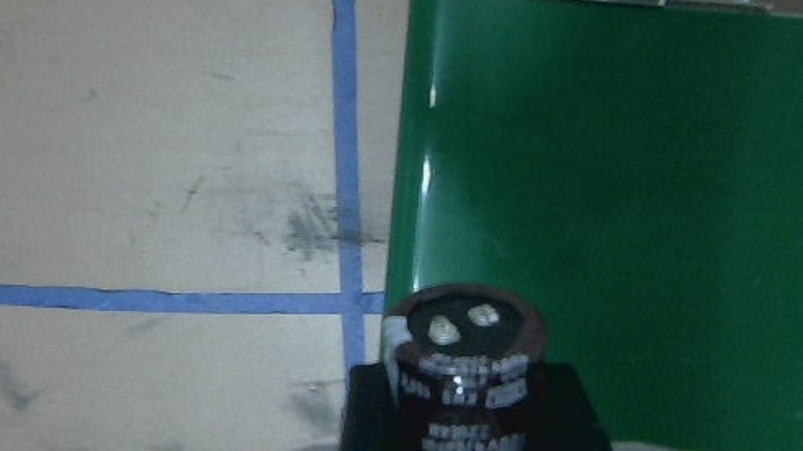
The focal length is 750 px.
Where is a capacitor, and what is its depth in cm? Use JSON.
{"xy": [465, 345], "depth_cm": 13.7}
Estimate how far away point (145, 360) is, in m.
0.36
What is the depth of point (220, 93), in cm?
32.9
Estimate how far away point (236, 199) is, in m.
0.34
